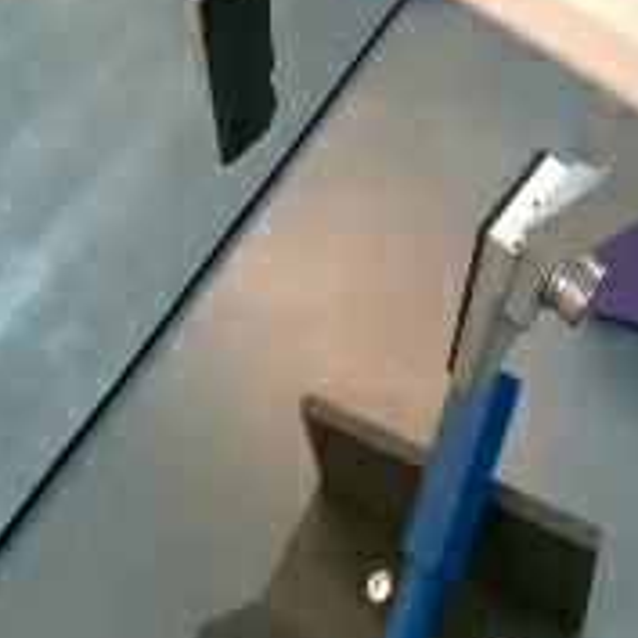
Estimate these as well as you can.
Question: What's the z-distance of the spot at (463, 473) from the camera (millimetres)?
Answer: 183 millimetres

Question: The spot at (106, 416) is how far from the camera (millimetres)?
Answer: 336 millimetres

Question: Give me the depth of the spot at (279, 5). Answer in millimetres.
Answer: 475 millimetres

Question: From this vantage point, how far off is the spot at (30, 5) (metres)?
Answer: 0.382 metres

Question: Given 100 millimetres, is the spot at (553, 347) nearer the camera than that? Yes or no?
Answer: No

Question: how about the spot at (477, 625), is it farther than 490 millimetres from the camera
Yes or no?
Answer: No

